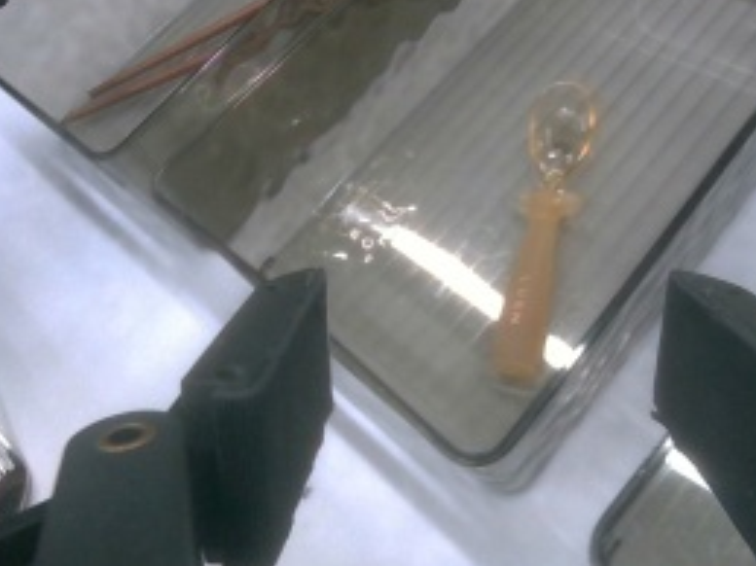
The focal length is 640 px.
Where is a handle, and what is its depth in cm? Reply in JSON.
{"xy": [553, 205], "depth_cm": 25.8}
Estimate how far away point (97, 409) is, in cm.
27.3
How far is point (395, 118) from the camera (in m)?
0.304
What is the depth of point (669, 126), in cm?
27.4
